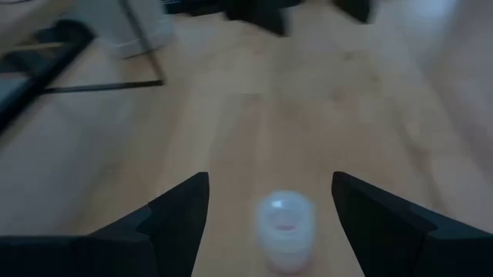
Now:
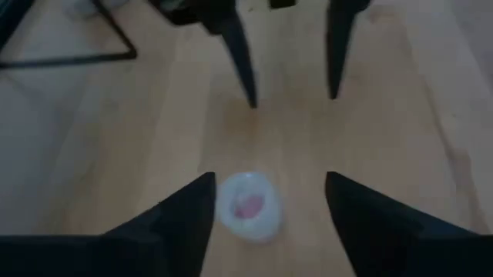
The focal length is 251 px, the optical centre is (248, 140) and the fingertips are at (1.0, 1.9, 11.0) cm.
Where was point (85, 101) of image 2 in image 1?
[117, 116]
